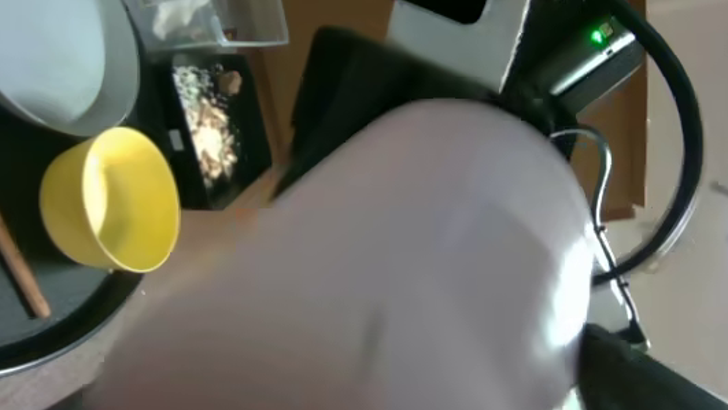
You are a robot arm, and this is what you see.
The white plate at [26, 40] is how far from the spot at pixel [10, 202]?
About 12.7 cm.

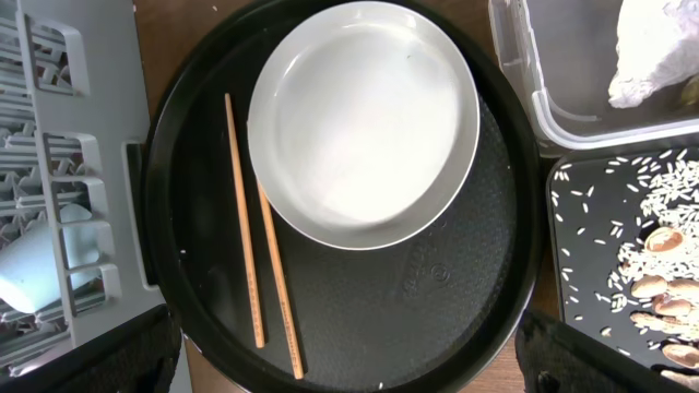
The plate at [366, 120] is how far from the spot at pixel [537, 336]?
About 22.9 cm.

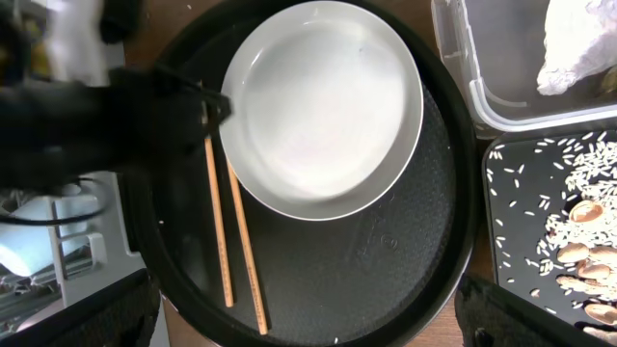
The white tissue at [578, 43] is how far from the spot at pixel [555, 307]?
About 19.5 cm.

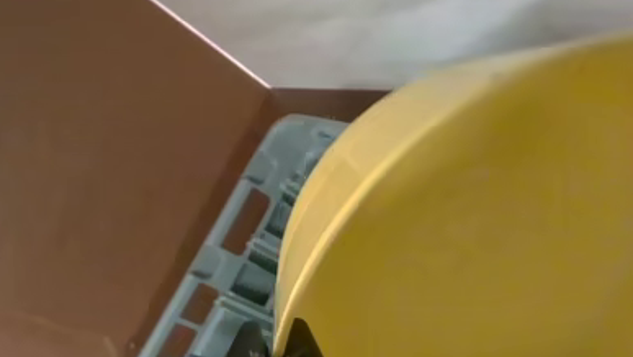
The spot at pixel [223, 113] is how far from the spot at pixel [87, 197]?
About 20.9 cm.

